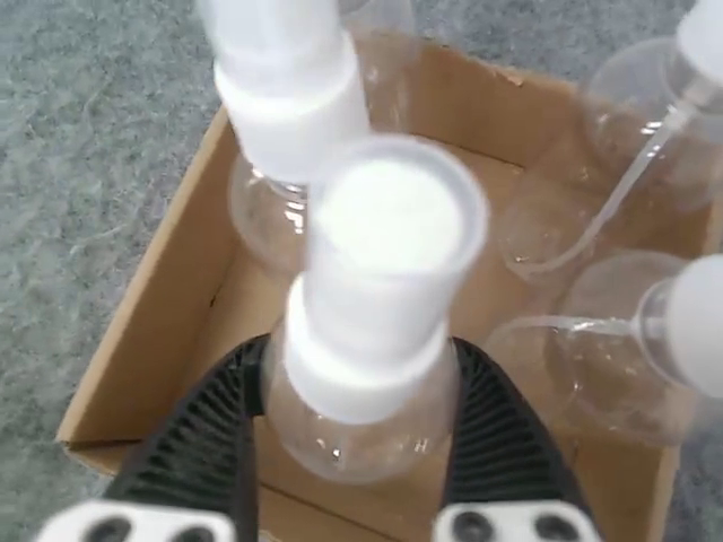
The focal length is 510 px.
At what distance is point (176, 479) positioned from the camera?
85 mm

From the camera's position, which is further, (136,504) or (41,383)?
(41,383)

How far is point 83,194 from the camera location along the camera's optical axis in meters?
0.219

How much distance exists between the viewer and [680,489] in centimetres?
17.5

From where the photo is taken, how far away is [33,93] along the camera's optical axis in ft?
0.770

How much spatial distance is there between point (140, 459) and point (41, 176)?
0.597 ft

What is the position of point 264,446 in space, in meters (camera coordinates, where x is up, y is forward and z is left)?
(-0.067, 0.191, 0.034)

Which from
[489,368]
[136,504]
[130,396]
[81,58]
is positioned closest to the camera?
[136,504]

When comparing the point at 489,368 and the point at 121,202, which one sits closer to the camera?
the point at 489,368

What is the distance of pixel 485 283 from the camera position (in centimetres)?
21.3

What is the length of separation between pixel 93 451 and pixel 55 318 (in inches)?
2.87

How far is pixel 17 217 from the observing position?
0.716 ft

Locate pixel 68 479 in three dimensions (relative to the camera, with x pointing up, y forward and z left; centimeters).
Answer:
(-7.8, 19.0, 10.6)

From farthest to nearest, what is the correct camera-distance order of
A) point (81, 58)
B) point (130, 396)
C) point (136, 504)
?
point (81, 58) → point (130, 396) → point (136, 504)

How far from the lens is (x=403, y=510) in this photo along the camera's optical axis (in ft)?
0.600

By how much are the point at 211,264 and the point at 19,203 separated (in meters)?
0.095

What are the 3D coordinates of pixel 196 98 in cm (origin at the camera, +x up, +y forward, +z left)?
(7.5, 22.9, 7.1)

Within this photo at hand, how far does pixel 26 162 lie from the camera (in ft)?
0.739

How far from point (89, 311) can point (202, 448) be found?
0.138 meters

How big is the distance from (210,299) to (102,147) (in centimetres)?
8.6

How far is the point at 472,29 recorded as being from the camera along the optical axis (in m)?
0.236

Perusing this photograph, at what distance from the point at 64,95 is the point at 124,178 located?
54mm

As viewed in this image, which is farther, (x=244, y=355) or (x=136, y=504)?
(x=244, y=355)
